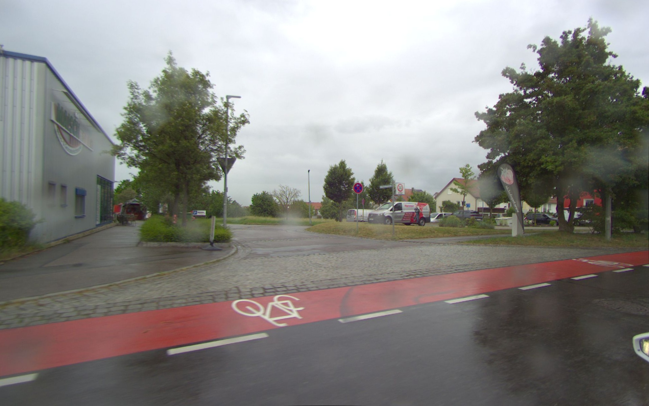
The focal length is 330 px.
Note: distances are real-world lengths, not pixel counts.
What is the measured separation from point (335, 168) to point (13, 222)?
22.2 metres

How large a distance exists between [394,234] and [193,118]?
10336 millimetres

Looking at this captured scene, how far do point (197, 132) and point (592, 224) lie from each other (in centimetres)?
1872

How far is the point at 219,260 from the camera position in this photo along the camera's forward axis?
8.99 metres

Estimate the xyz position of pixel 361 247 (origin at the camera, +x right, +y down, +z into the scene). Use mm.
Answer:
(1238, 1460, 12043)

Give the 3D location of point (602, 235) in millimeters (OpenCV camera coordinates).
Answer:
(11876, 1258, 14335)

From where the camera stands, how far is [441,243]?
1340 cm

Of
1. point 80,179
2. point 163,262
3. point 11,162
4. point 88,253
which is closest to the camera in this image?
point 163,262

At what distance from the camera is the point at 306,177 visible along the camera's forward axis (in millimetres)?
38922

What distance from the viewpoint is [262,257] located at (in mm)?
9424

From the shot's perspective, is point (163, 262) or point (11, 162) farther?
point (11, 162)

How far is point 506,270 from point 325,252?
494 cm

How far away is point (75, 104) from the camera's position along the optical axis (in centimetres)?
1361

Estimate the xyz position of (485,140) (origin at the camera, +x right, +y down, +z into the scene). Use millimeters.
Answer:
(7793, -3055, 16331)

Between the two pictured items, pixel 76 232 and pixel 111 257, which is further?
pixel 76 232

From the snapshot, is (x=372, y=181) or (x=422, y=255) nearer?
(x=422, y=255)

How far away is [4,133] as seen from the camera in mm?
10516

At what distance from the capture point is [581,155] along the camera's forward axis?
12.8m

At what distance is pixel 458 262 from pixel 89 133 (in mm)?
19777

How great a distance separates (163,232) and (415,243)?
31.6ft

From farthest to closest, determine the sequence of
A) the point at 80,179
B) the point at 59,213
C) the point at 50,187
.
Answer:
1. the point at 80,179
2. the point at 59,213
3. the point at 50,187

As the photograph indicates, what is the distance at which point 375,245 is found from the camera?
1272 cm

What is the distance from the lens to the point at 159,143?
11530 millimetres
